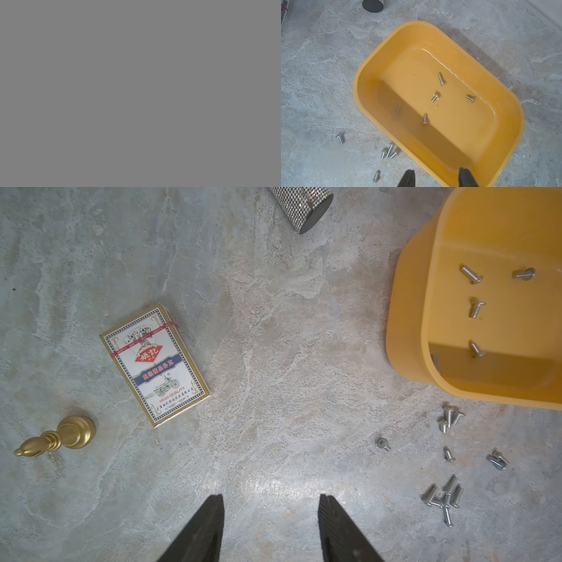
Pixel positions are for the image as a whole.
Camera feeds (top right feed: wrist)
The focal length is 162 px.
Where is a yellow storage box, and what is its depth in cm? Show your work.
Position in the image: (362, 81)
Edges: (376, 48), (506, 165)
Size in the image = sqrt((506 - 376)**2 + (165 - 48)**2) = 175 px
Physical size ~ 24.8 cm
Distance = focal length * physical size / size in the image = 162 * 24.8 / 175 = 23.0 cm
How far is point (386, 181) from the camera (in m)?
0.269
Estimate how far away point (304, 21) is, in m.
0.316
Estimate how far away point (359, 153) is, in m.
0.274
